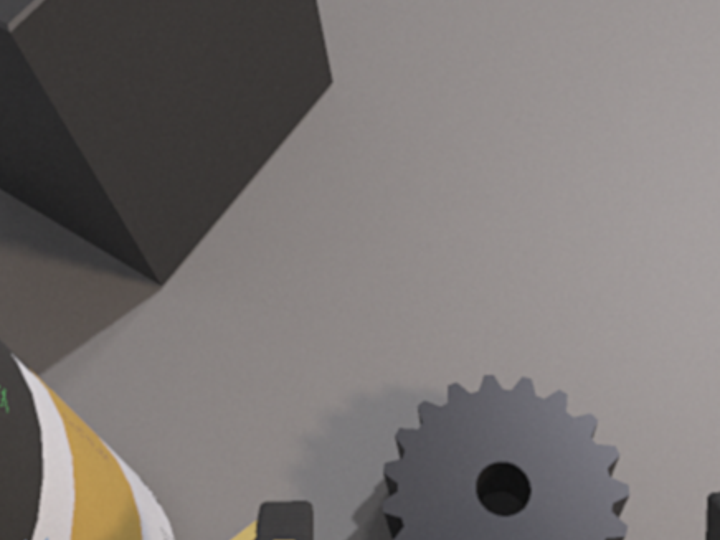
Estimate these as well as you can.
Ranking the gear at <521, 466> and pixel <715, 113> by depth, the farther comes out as pixel <715, 113>.
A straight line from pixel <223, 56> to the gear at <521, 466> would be 11cm long.
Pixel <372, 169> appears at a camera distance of 25cm.
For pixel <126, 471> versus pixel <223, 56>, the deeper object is pixel <223, 56>.
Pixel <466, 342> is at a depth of 22cm.
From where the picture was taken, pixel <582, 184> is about 24cm away.
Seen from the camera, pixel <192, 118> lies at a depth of 21cm.
